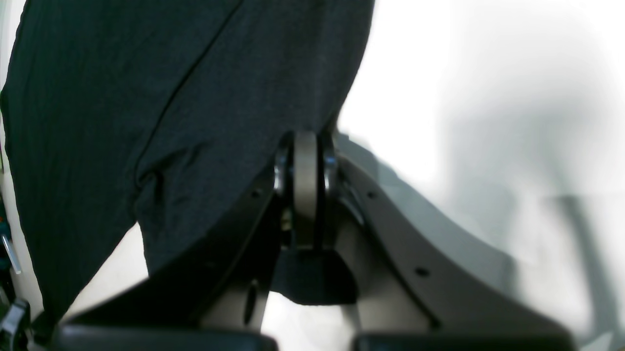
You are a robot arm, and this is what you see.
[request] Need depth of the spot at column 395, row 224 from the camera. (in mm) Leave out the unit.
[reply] 71
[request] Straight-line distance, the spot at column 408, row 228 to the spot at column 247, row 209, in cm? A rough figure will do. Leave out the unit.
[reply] 5
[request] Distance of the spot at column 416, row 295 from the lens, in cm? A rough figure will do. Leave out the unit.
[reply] 5
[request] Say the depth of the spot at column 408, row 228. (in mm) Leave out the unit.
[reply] 70
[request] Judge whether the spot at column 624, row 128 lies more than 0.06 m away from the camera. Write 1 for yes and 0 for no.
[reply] 1
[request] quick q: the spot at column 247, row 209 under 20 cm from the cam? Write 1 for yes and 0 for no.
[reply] 1
